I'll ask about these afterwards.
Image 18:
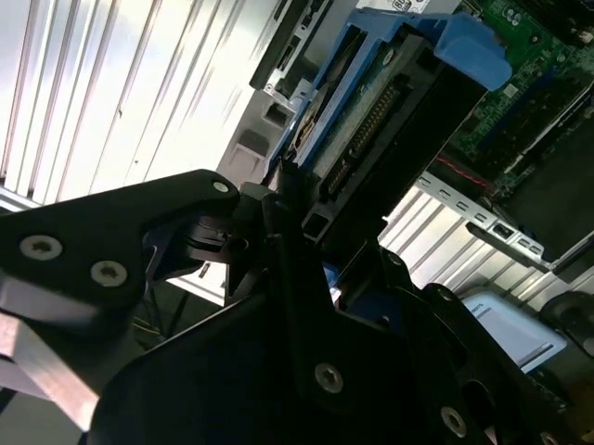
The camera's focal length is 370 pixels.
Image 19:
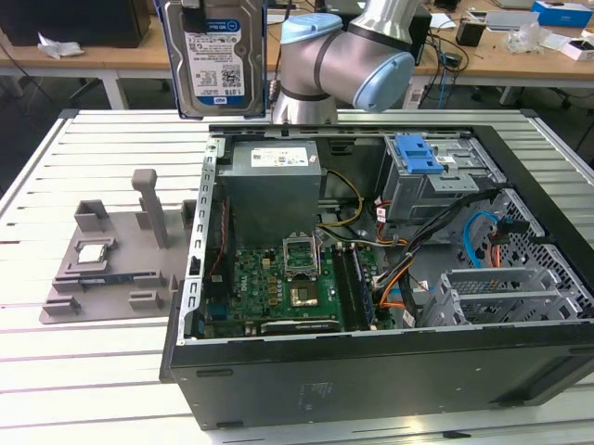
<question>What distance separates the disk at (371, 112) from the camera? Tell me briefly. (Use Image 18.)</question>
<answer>0.113 meters or so.</answer>
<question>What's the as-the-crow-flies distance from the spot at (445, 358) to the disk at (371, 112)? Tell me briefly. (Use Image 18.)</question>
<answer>About 0.072 meters.</answer>
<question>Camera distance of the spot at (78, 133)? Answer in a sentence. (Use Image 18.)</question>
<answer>I'd estimate 0.489 meters.</answer>
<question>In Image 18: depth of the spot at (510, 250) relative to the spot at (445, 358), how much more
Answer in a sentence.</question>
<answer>The spot at (510, 250) is farther by 0.292 meters.</answer>
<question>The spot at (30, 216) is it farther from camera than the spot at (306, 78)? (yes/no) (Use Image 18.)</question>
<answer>No.</answer>
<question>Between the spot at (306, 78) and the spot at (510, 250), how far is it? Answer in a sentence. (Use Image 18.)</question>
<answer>The distance is about 0.271 meters.</answer>
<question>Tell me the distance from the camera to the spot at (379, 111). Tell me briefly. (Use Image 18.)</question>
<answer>0.111 meters from the camera.</answer>
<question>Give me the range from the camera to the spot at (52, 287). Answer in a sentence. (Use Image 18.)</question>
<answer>The spot at (52, 287) sits about 0.061 meters away.</answer>
